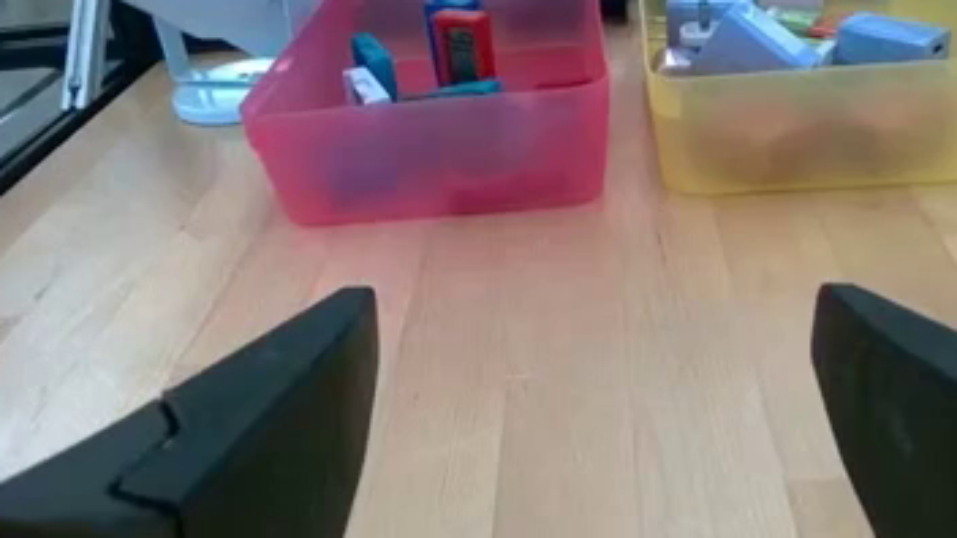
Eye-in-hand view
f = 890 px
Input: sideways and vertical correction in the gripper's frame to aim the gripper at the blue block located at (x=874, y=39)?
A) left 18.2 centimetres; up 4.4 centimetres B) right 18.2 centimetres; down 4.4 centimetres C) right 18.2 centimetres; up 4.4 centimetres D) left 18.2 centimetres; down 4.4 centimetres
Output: B
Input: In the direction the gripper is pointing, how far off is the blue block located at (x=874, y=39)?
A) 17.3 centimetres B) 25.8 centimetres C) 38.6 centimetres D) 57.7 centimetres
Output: C
